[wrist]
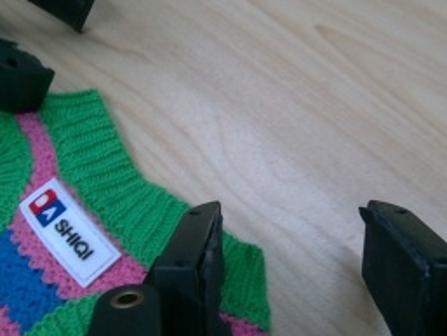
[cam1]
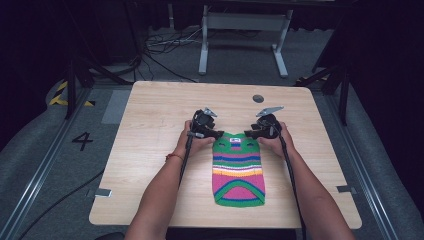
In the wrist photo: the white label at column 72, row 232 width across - 1.6 cm.
